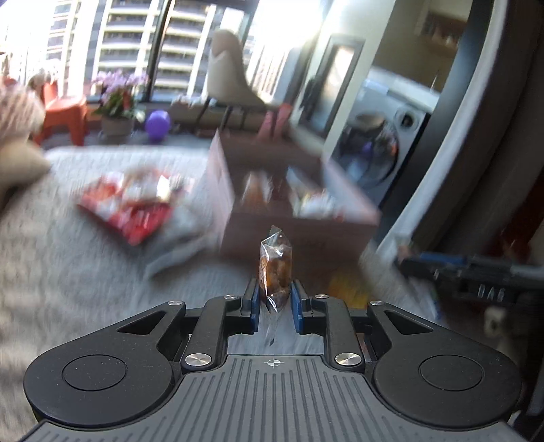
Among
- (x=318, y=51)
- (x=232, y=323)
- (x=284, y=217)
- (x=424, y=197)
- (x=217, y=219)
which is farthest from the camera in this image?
(x=318, y=51)

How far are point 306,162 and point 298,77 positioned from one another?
7.241 ft

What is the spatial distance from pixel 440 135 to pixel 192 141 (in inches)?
66.42

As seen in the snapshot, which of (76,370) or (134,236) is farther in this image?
(134,236)

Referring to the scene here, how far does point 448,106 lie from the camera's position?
3.530ft

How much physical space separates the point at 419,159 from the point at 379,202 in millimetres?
412

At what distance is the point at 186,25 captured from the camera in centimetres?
153.8

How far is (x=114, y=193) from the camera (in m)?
0.247

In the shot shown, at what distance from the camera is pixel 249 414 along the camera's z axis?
0.139 feet

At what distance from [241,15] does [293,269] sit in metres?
2.274

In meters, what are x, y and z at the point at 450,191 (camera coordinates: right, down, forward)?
(0.758, -0.139, 0.883)

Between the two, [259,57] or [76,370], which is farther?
[259,57]

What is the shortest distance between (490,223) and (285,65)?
7.554 feet

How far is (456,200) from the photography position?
3.403 feet

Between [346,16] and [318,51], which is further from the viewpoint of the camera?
[318,51]

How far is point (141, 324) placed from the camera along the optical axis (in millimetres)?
76

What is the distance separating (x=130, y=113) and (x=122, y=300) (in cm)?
172.5

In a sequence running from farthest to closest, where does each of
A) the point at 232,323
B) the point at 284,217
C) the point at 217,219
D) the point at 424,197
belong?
the point at 424,197
the point at 217,219
the point at 284,217
the point at 232,323

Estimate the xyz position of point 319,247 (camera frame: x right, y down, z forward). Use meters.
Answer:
(0.057, 0.028, 0.303)

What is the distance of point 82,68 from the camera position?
136.1 cm

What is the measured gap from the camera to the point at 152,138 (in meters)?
1.640

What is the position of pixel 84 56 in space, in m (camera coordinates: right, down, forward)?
(-1.556, -1.396, 1.314)

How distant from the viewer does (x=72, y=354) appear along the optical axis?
4.9 centimetres
